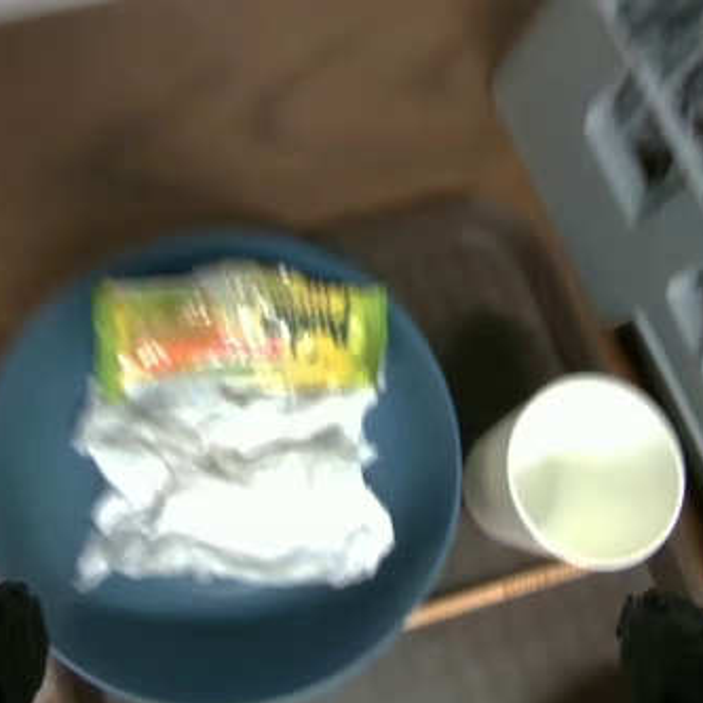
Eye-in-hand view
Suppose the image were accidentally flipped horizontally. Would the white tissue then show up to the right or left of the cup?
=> right
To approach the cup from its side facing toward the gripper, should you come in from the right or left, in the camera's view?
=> left
